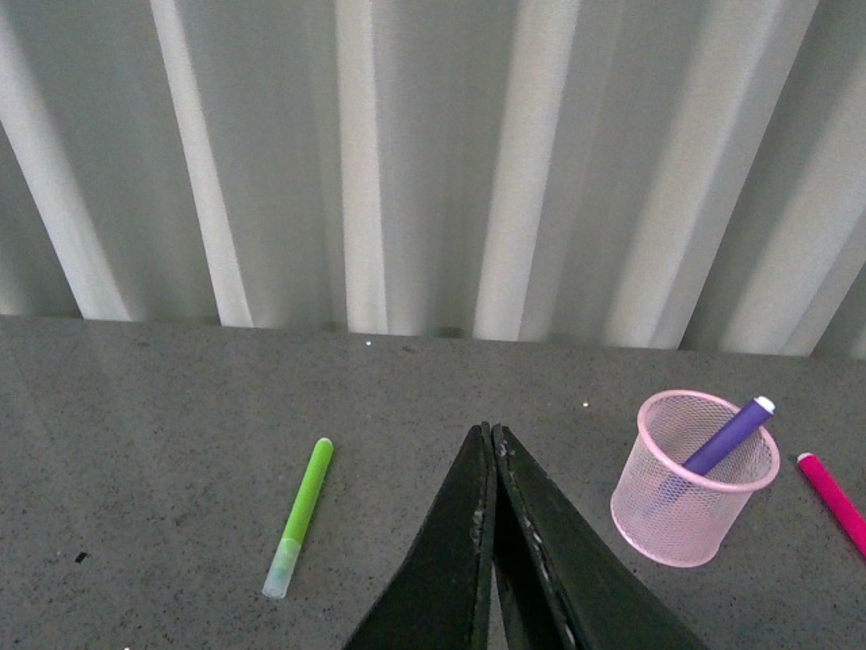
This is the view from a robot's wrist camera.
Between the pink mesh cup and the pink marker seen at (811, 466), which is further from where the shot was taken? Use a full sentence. Between the pink marker seen at (811, 466) and the pink mesh cup, the greater distance from the camera belongs to the pink marker.
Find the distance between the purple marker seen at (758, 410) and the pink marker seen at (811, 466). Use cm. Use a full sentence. The direct distance between the purple marker seen at (758, 410) and the pink marker seen at (811, 466) works out to 16.7 cm.
